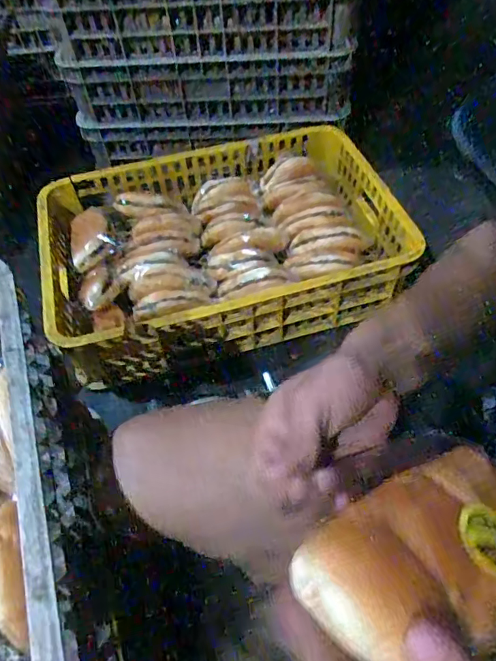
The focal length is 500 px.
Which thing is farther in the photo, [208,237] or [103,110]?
[103,110]

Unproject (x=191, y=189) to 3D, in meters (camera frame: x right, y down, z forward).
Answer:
(-0.124, -0.309, 1.083)

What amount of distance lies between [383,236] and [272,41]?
46.7 cm

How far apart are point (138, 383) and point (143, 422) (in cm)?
44.7

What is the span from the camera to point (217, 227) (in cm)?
98.3

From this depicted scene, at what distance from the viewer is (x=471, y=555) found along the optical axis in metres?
0.221

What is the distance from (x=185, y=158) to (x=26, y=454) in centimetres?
86.8

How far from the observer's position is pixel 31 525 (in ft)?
0.961

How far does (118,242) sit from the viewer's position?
93.6 centimetres

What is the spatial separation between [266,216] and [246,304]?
1.008ft

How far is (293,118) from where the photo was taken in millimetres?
1104

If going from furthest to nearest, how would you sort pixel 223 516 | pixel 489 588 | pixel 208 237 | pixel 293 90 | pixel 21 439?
pixel 293 90, pixel 208 237, pixel 223 516, pixel 21 439, pixel 489 588

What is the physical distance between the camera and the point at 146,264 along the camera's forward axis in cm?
91.2

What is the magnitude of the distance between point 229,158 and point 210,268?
12.32 inches

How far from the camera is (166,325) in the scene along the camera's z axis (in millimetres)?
766

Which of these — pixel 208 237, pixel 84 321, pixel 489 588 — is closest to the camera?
pixel 489 588

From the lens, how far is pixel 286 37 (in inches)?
39.66

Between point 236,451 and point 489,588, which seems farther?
point 236,451

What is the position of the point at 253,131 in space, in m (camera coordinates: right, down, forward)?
(0.012, -0.456, 1.133)

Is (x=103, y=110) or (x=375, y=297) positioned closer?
(x=375, y=297)

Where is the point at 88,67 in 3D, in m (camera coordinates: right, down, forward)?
(-0.329, -0.541, 1.020)

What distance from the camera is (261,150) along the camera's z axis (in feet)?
3.561

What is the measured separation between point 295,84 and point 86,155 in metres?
0.525
